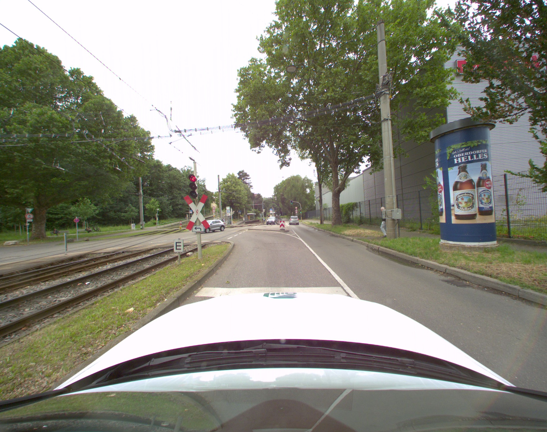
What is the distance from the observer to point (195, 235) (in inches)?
880

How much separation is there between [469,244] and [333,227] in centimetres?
1194

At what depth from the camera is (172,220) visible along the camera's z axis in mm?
60360

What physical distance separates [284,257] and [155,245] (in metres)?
10.5

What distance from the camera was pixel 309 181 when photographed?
2979 inches

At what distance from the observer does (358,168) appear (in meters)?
18.6

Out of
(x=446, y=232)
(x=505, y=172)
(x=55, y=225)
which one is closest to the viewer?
(x=505, y=172)

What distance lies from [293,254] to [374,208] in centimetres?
1440

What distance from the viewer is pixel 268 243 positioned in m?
11.8

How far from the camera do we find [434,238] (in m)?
8.72

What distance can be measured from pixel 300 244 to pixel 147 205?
53.6 meters

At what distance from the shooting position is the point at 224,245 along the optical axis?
10.9m

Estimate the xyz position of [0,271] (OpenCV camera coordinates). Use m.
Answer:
(-10.56, 2.13, 7.81)

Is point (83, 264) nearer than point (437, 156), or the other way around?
point (437, 156)

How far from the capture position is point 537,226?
7.25 meters

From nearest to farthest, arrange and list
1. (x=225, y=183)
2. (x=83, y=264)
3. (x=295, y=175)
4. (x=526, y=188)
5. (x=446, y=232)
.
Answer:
(x=446, y=232) < (x=83, y=264) < (x=526, y=188) < (x=225, y=183) < (x=295, y=175)

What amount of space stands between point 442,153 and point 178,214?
236ft

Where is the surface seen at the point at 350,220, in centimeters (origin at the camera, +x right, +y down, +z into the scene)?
(962, 75, 2701)

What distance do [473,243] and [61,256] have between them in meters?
18.5

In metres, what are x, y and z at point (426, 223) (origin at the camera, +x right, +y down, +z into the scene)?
(9.25, 0.52, 12.68)

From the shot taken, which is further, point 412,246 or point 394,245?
point 394,245

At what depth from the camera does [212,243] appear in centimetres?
1286

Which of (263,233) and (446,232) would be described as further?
(263,233)
